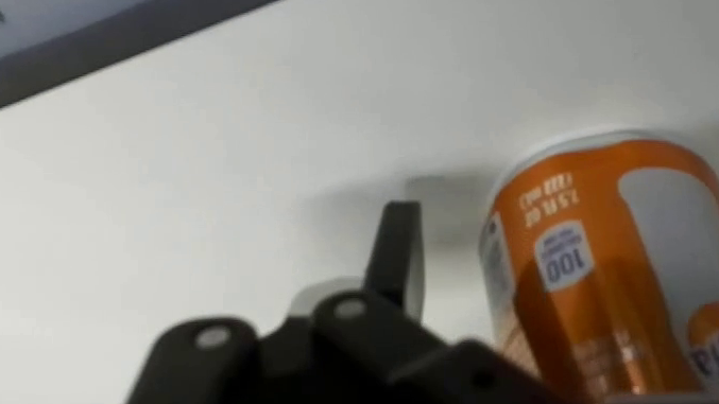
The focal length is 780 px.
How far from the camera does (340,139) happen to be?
15.7 cm

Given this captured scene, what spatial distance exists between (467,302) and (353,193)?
0.142 feet

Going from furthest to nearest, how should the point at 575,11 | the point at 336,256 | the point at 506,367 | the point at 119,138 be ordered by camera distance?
the point at 336,256 → the point at 119,138 → the point at 575,11 → the point at 506,367

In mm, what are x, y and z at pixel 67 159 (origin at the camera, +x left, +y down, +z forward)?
(55, -9, 161)

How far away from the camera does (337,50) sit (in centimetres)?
14.3

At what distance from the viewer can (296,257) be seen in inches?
7.02

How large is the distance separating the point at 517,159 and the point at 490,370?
7.6 centimetres

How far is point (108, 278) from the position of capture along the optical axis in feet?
0.60

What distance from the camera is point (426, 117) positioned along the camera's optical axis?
15.3cm

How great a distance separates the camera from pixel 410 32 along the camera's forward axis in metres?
0.14

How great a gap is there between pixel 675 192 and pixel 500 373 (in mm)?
69

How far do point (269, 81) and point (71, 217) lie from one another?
53mm

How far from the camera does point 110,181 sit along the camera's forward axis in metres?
0.16

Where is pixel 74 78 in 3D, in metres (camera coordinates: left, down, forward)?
(0.051, -0.023, 0.149)

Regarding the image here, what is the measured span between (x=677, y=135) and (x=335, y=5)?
76 mm

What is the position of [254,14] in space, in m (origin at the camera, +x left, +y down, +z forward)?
(0.018, -0.033, 0.139)

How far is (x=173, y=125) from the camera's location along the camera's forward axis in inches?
6.11

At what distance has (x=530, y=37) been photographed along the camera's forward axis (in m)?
0.14

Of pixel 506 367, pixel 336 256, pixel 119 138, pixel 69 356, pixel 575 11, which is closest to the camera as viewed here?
pixel 506 367

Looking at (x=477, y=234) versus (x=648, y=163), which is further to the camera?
(x=477, y=234)

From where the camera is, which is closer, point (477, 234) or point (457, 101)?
point (457, 101)

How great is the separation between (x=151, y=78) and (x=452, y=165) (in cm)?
6.0
